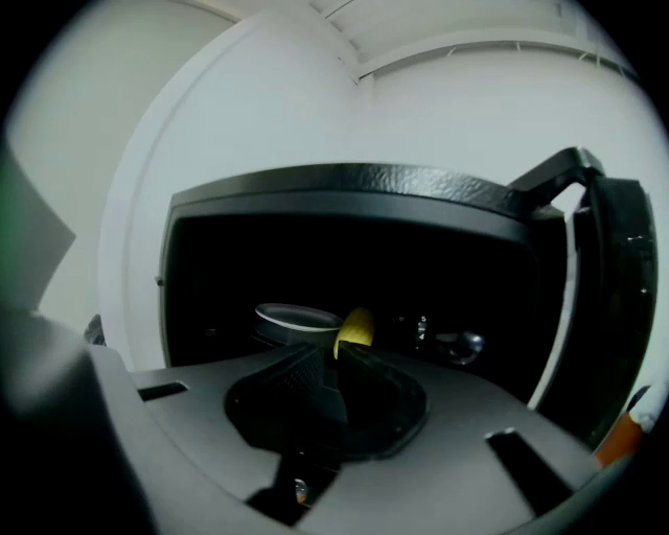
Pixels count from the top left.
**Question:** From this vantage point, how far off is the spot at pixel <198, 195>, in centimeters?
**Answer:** About 11.9cm.

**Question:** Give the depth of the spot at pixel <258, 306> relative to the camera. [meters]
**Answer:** About 0.286m.

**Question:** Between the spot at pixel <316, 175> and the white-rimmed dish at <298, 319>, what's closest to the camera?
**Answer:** The spot at pixel <316, 175>.

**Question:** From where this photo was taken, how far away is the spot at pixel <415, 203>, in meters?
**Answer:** About 0.075m.

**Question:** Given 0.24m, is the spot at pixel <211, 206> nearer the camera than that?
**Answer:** Yes.

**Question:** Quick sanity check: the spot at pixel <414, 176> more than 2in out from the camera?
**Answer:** Yes.

